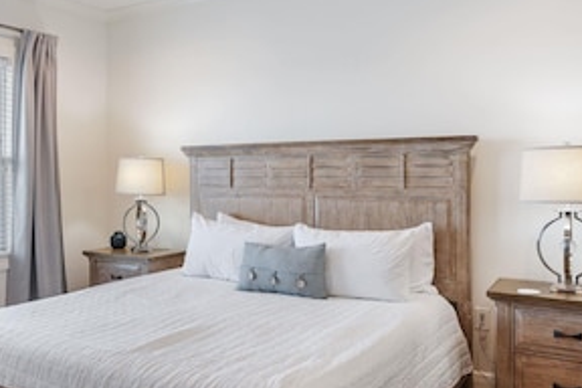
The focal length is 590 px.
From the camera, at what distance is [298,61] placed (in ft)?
14.2

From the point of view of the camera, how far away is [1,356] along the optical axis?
2452 mm

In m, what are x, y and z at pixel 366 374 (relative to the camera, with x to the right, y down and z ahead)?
(0.27, 0.67, 2.31)

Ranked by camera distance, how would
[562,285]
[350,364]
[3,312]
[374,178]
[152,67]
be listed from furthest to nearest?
[152,67], [374,178], [562,285], [3,312], [350,364]

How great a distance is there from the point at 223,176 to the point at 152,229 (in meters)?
1.00

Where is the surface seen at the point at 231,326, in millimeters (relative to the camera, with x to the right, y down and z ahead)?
(-285, 596, 2730)

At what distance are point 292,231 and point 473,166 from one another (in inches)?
47.2

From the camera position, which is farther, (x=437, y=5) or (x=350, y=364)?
(x=437, y=5)

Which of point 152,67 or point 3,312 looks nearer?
point 3,312

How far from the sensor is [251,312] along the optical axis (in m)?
3.01

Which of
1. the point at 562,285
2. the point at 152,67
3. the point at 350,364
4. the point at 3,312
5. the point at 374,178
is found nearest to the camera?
the point at 350,364

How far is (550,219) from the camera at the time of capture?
3.61m

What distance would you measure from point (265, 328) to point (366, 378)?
585 mm

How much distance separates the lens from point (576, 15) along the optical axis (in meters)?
3.50

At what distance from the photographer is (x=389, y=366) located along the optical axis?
250 centimetres

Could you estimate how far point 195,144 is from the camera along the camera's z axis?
4.83m

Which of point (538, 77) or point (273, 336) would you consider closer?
point (273, 336)

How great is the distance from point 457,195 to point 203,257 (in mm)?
1674

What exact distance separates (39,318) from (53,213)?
6.36 feet

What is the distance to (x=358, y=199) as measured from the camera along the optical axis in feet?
13.1

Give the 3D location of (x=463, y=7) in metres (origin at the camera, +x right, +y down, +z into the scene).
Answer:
(1.07, -1.19, 3.78)

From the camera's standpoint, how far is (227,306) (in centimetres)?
312

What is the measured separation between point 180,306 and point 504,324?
1684 mm
